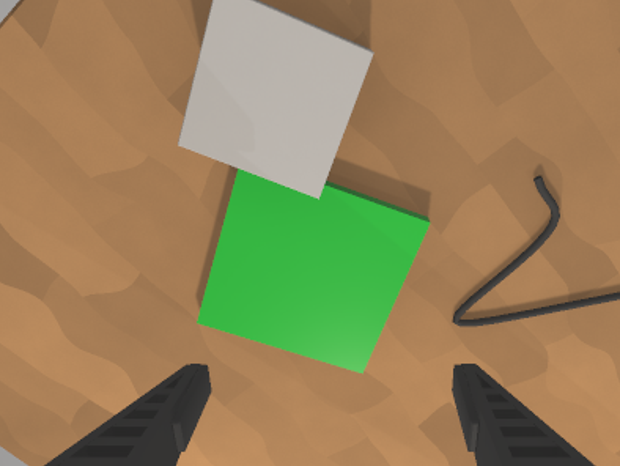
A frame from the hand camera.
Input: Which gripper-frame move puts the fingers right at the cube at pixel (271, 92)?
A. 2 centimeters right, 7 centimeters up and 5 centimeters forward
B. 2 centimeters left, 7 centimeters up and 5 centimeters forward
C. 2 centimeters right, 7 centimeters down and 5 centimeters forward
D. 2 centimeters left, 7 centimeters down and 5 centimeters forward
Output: B
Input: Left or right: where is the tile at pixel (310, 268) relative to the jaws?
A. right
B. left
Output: B
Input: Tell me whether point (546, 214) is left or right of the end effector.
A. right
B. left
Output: A
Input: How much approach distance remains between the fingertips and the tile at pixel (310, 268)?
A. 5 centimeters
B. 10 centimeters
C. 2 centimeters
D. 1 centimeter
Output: B
